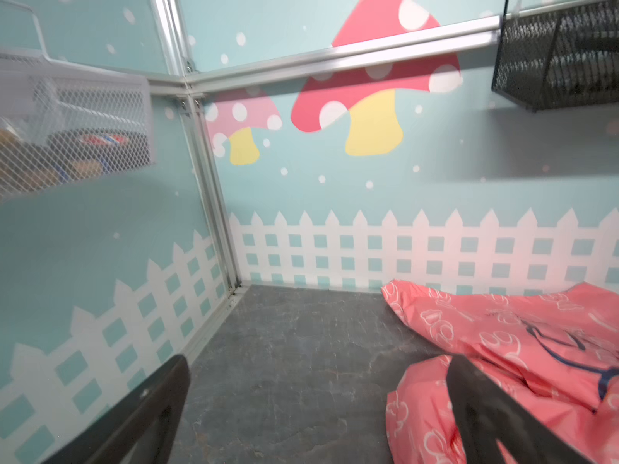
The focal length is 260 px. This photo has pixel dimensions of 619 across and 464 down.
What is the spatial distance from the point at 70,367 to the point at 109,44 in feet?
1.390

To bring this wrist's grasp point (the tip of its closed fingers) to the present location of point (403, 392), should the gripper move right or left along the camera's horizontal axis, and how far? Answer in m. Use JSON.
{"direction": "right", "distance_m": 0.111}

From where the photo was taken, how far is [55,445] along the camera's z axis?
1.098 feet

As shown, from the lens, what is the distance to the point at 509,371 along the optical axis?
32.5 centimetres

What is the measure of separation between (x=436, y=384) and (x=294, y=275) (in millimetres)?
385

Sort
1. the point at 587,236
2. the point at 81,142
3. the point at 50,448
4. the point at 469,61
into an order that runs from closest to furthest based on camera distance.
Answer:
1. the point at 81,142
2. the point at 50,448
3. the point at 469,61
4. the point at 587,236

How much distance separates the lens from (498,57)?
1.116ft

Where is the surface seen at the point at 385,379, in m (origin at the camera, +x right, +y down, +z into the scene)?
(0.107, 0.192, 0.365)

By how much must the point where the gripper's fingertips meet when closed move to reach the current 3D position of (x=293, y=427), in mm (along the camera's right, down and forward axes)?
(-21, 178, 230)

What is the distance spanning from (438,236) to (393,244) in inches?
3.39

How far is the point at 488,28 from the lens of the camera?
0.350 meters

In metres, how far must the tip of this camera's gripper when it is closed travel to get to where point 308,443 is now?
0.280

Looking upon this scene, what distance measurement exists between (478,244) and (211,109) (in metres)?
0.580

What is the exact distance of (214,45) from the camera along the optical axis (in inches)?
18.76

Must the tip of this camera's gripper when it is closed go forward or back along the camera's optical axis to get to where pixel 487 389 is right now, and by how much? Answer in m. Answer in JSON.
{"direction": "back", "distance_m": 0.020}

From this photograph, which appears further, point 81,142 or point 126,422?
point 81,142

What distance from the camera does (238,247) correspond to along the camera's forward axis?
0.645 m

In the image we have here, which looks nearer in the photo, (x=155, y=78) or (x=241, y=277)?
(x=155, y=78)

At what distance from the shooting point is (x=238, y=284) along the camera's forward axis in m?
0.674

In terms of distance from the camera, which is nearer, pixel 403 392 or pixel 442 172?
pixel 403 392

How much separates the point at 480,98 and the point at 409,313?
34.2cm

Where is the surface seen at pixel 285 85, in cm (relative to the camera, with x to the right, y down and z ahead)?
(-4.4, -25.2, 47.1)

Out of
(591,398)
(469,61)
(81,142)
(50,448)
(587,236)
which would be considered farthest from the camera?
(587,236)

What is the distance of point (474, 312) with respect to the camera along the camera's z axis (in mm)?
410

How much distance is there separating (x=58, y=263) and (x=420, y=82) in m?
0.575

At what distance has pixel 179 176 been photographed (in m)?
0.522

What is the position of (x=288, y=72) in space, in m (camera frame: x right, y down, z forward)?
(-0.034, -0.251, 0.432)
